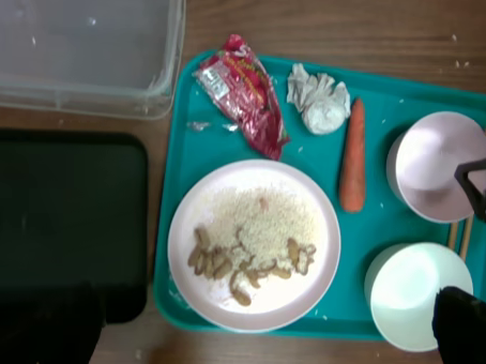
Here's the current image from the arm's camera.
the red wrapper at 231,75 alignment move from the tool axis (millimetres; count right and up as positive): -40, +6
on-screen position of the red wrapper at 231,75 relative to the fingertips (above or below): above
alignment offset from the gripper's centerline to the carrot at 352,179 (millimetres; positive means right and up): +92, -99
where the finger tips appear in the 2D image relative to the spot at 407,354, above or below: above
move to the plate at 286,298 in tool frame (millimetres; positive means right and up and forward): +19, -223, +220
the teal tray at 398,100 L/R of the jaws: right
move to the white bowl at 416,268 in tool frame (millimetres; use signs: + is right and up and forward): +169, -197, +240
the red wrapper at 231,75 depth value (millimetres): 370
